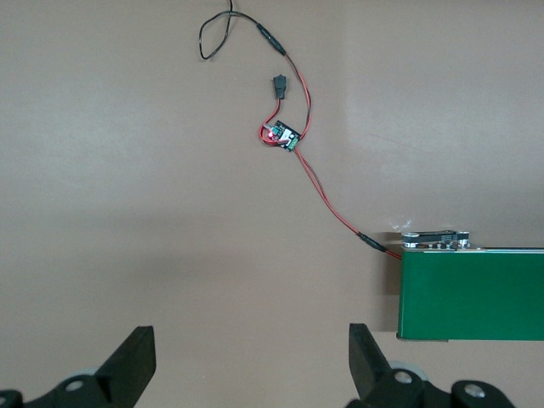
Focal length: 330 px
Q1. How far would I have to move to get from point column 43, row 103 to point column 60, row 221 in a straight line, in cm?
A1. About 21.1cm

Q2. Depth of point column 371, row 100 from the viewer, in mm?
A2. About 567mm

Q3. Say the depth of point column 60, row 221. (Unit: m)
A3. About 0.601m

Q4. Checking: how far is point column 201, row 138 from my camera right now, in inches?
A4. About 22.8in

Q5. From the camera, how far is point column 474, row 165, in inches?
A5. About 22.7in

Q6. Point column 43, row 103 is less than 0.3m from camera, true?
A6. Nope

